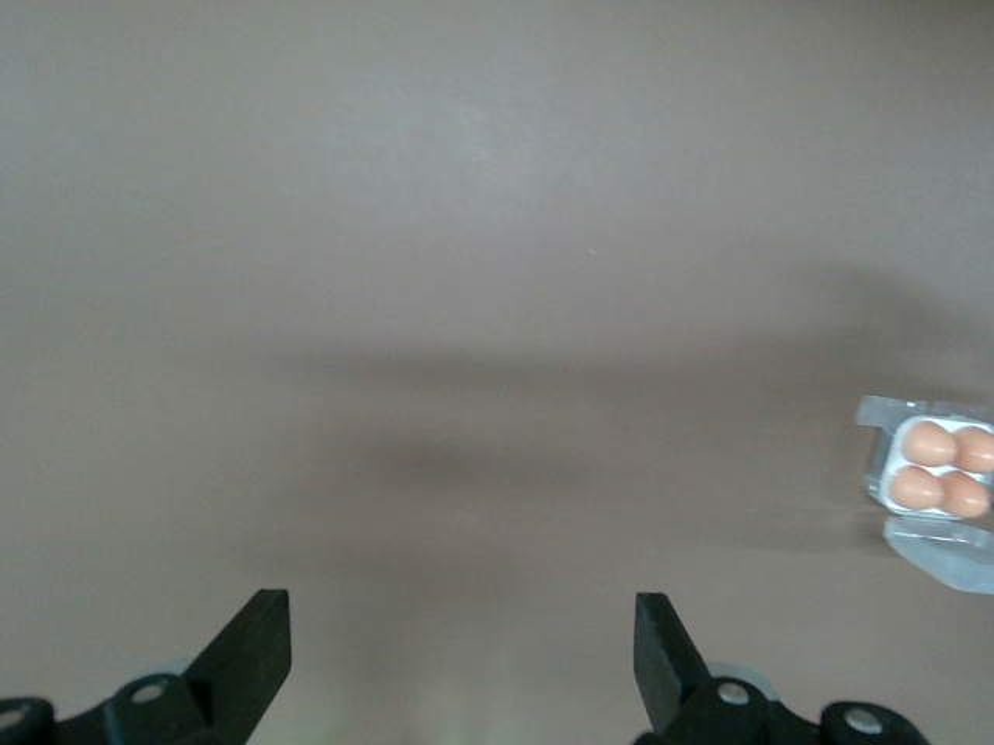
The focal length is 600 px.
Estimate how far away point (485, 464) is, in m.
0.581
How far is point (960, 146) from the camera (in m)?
0.534
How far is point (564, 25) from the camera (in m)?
0.498
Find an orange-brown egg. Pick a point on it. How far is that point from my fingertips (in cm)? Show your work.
Where the fingertips would meet: at (464, 606), depth ≈ 16.4 cm
Orange-brown egg: at (929, 446), depth ≈ 54.6 cm
Forward = object depth - fingertip depth = 54.6 - 16.4 = 38.2 cm
Right of the fingertips ≈ 40.2 cm
Down from the fingertips ≈ -0.1 cm
Distance = √(forward² + right² + down²) = √(38.2² + 40.2² + (-0.1)²) = 55.5 cm
